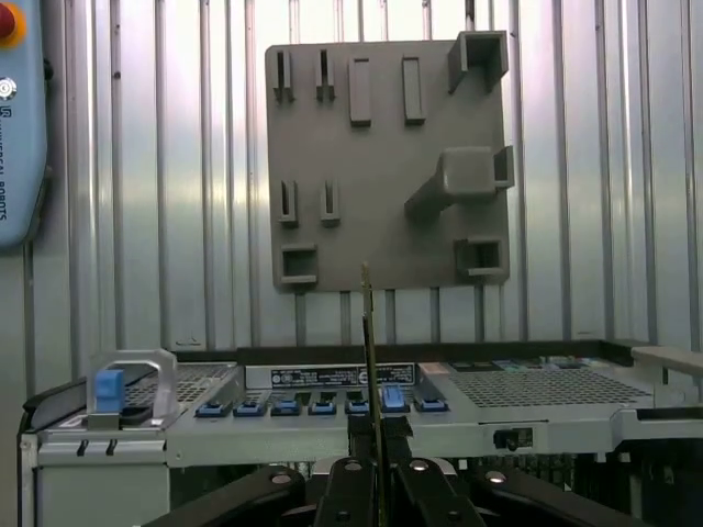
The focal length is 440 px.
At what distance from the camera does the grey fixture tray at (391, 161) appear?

about 37.7 centimetres

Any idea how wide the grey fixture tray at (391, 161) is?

about 20.0 centimetres

